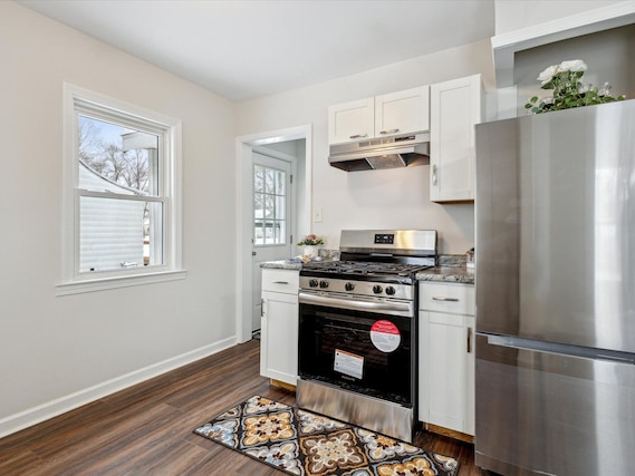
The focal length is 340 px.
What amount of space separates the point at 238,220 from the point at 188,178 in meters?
0.69

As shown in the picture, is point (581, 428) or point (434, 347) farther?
point (434, 347)

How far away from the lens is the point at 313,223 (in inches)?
124

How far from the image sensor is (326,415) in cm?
219

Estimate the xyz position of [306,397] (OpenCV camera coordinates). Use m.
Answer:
(-0.07, 1.07, 2.28)

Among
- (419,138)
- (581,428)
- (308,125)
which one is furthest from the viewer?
(308,125)

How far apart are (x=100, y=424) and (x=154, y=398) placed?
367 mm

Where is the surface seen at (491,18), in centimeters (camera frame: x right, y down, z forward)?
(112, -141, 213)

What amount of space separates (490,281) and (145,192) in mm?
2714

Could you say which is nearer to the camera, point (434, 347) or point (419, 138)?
point (434, 347)

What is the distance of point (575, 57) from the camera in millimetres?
1975

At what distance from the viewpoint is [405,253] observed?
8.39 feet

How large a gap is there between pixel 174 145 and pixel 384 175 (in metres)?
1.86

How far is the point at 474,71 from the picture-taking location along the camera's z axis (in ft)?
7.95

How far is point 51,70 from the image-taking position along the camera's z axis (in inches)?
90.4

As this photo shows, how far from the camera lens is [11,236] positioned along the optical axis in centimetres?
212

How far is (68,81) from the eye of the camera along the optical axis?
7.80 feet

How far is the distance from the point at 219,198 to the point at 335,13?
6.61 feet

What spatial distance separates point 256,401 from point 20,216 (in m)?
1.90

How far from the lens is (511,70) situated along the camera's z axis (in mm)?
2030

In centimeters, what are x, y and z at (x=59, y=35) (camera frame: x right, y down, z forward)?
(-171, -135, 233)

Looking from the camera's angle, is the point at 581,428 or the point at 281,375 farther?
the point at 281,375

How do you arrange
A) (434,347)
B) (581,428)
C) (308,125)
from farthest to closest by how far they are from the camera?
(308,125)
(434,347)
(581,428)
